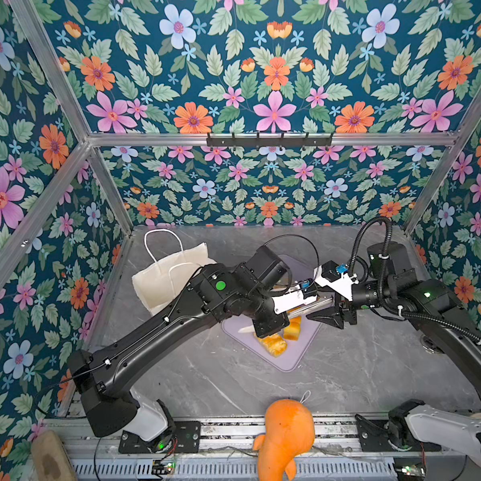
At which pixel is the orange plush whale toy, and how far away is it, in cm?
(290, 432), 68.7 cm
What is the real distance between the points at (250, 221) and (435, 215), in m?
0.712
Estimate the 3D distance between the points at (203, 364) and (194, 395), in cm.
8.9
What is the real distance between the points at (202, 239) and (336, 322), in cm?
73.2
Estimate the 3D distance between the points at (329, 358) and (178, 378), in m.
0.455
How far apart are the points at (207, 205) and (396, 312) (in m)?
0.846
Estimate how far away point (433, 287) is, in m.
0.506
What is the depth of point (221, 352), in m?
0.907
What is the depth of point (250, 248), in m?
1.170
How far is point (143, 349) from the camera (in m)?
0.417
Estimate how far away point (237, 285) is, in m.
0.459
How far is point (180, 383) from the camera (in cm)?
85.4
